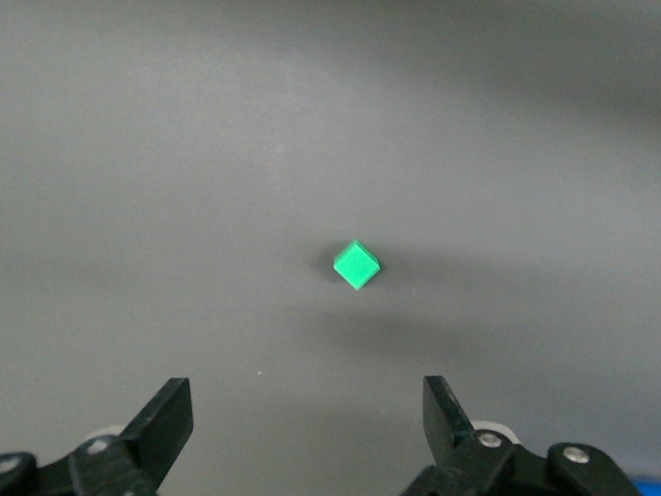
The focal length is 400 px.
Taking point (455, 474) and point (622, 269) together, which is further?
point (622, 269)

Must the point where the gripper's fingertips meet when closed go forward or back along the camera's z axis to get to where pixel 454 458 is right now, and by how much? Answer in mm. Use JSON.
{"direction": "back", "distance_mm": 65}

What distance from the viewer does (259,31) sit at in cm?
40.8

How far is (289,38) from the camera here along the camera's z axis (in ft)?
1.342

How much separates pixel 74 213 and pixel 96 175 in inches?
2.04

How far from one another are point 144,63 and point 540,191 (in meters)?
0.445

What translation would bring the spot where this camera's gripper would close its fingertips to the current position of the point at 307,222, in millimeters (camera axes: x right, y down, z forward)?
(-19, -95, 282)

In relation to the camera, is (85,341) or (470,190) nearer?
(470,190)

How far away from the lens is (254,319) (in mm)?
469

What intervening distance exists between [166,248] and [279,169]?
0.157 m

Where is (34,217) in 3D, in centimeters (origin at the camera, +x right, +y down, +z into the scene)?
(-34.0, -4.0, 45.0)

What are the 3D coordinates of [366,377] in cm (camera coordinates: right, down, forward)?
(3.9, 15.0, 48.1)

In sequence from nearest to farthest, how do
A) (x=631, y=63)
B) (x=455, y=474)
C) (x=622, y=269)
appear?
(x=455, y=474) < (x=631, y=63) < (x=622, y=269)

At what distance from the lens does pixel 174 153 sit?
1.422 feet

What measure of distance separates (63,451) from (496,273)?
0.580 metres

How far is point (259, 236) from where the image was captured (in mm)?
450

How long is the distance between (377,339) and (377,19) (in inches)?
13.63

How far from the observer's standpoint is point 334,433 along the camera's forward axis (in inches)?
19.54

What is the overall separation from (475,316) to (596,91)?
270 millimetres

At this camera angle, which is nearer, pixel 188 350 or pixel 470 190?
pixel 470 190

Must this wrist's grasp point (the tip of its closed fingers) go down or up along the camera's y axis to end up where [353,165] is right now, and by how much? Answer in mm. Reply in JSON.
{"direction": "up", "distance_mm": 156}

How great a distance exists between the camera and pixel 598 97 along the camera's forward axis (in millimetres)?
414

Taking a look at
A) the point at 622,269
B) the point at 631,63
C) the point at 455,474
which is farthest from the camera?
the point at 622,269

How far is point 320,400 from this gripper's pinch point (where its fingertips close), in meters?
0.344

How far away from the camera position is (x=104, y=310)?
0.470m

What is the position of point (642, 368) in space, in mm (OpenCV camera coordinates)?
(368, 138, 473)

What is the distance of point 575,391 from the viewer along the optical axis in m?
0.480
